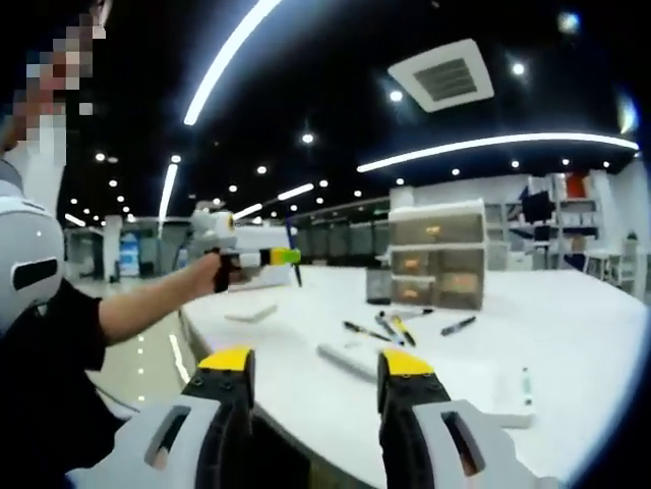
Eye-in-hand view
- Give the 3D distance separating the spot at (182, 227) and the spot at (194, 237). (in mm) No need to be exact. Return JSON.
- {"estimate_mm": 6267}
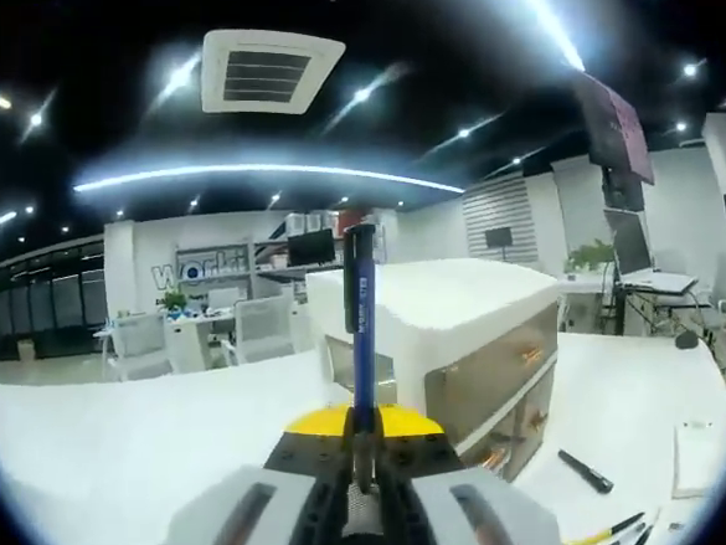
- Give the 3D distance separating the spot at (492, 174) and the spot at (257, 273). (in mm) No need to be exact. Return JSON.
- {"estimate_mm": 4879}
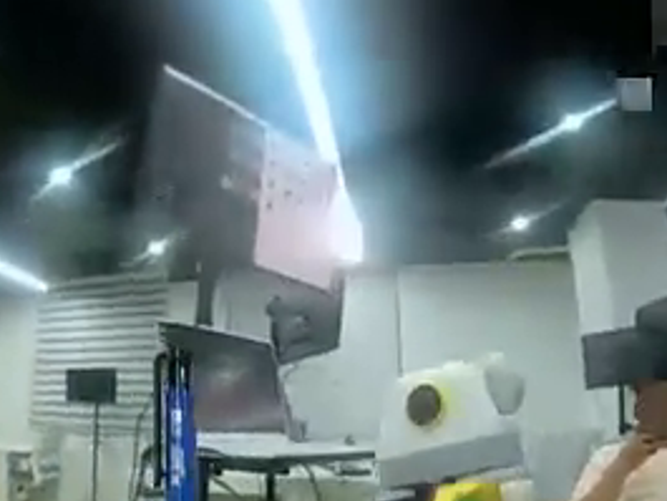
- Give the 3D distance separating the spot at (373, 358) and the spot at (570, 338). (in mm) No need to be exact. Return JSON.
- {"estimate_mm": 1873}
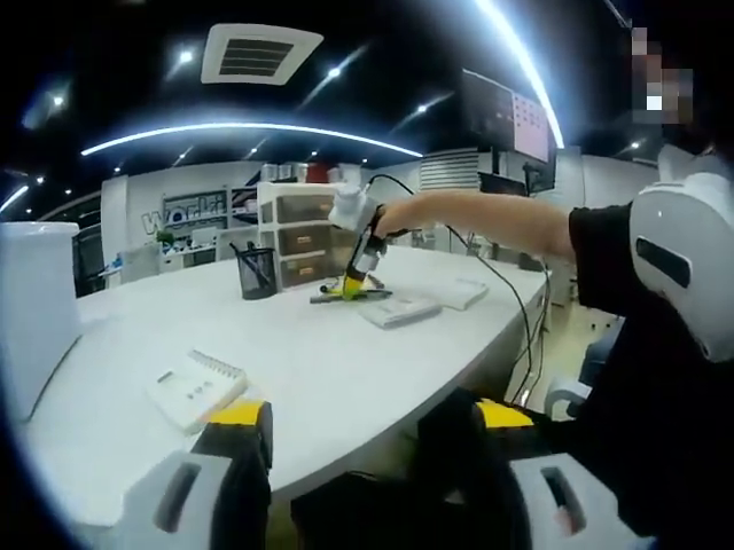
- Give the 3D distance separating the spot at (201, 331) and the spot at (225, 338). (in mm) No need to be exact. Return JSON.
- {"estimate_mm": 62}
